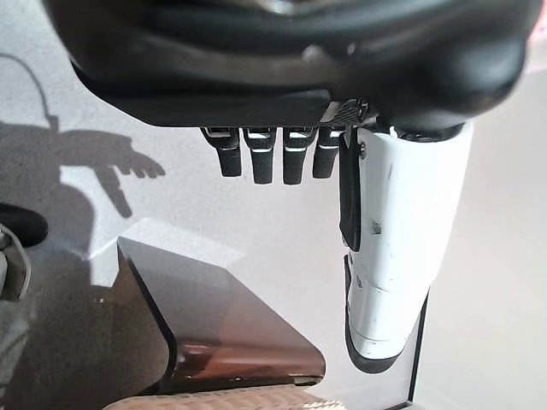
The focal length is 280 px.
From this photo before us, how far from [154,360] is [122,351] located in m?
0.336

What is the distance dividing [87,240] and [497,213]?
5.098 feet

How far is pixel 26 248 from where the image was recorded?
44.1 centimetres

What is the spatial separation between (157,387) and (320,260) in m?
0.728

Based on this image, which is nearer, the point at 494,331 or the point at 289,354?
the point at 289,354

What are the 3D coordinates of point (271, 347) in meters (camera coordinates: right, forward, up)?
(-0.011, 0.380, -0.202)

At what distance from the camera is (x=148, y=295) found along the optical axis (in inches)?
14.01

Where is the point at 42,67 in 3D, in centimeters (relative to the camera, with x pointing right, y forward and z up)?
(-37.5, 43.7, 21.1)

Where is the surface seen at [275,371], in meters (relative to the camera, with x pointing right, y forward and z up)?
(-0.005, 0.371, -0.230)

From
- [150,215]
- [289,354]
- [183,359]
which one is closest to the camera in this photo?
[183,359]

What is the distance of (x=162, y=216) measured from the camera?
1.908 ft

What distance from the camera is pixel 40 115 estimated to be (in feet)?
1.448

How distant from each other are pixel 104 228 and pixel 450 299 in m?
1.560

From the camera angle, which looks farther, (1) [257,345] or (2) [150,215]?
(2) [150,215]

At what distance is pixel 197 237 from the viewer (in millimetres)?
639

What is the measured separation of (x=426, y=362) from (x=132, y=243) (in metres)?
1.602

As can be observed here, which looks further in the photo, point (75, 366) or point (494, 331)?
point (494, 331)

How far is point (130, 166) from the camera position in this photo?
1.751 feet

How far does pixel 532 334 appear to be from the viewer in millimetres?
1164

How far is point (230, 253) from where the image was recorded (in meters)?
0.701

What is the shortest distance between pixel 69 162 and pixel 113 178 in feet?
0.228

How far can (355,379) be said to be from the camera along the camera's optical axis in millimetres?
1162

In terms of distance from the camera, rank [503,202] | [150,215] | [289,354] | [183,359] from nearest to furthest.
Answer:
[183,359]
[289,354]
[150,215]
[503,202]
